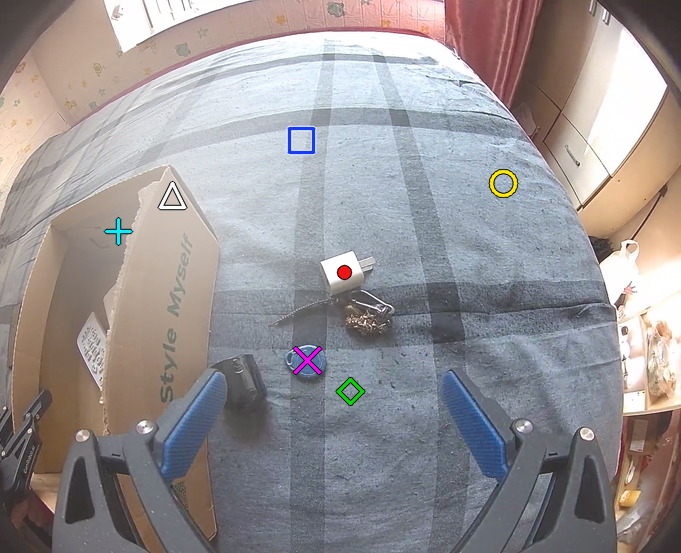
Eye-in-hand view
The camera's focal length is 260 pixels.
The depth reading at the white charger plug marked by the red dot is 20.8 centimeters.
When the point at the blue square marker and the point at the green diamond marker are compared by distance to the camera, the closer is the point at the green diamond marker.
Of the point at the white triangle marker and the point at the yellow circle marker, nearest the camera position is the point at the white triangle marker.
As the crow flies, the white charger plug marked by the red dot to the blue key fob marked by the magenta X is 7.5 centimeters.
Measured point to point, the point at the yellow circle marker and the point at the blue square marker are 26.6 centimeters apart.
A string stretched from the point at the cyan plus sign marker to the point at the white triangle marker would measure 11.7 centimeters.
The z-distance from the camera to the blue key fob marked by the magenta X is 19.9 centimeters.
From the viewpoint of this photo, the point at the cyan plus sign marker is 19.9 centimeters away.
